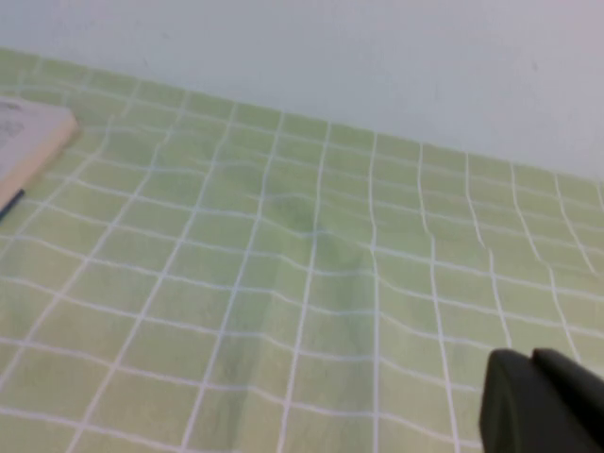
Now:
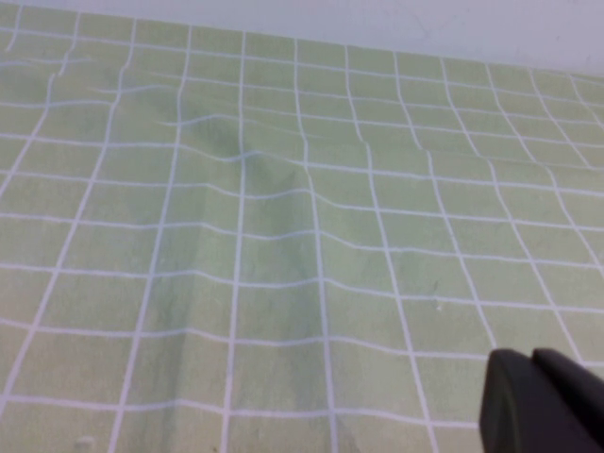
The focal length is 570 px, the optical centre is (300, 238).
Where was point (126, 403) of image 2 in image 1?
[187, 447]
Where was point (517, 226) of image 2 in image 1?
[571, 332]
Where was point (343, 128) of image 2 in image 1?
[410, 218]
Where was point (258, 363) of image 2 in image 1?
[309, 429]
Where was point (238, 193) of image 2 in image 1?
[307, 267]
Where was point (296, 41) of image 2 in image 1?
[375, 134]
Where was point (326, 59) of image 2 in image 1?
[400, 153]
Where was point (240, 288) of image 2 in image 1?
[299, 355]
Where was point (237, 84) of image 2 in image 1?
[317, 168]
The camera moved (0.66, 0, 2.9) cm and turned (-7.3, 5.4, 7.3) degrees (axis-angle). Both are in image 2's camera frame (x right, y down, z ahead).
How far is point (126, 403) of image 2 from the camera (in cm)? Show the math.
Match in image 1: (187, 447)
Lens distortion: small
Without the rotation = (187, 447) rotated by (7.3, -5.4, -7.3) degrees = (158, 387)
Disparity in x = 158 − 126 = 32 px
Pixels from centre = 158 − 300 = -142 px
Depth = (focal length × move right − pixels from centre × move ahead) ÷ disparity = (570 × 0.66 − (-142) × 2.9) ÷ 32 = (376.2 − (-411.8)) ÷ 32 = 788 ÷ 32 = 24.6 cm
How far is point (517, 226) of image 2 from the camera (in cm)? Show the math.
Match in image 1: (571, 332)
Lens distortion: small
Without the rotation = (571, 332) rotated by (7.3, -5.4, -7.3) degrees = (510, 226)
Disparity in x = 510 − 517 = -7 px, too small to triangulate
Estimated depth ≈ 39.3 cm
